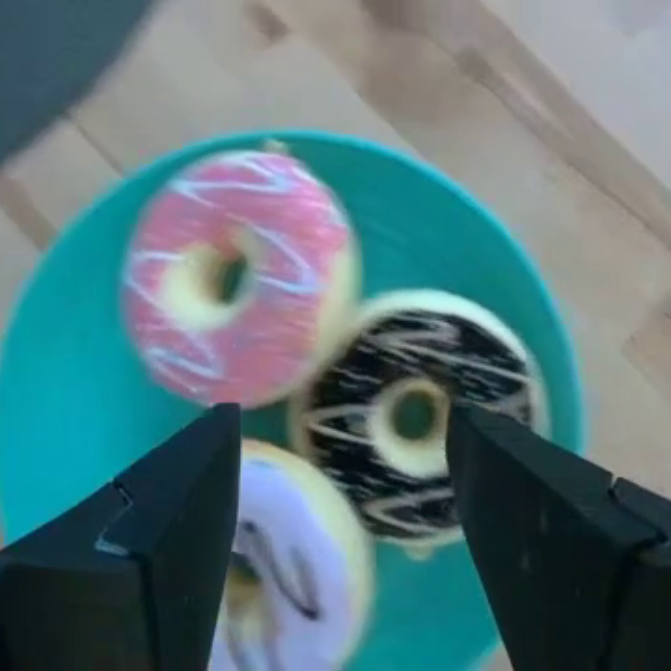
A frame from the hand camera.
Prompt: To shift a zoomed-in viewing window from the bright pink donut @ <237, 278> over to the chocolate donut @ <418, 420>, would the window move left or right?
Response: right

Prompt: Putting the chocolate donut @ <418, 420> and the bright pink donut @ <237, 278> in a lunchbox without changing their sideways order in the image, on which side does the chocolate donut @ <418, 420> end up: left or right?
Response: right

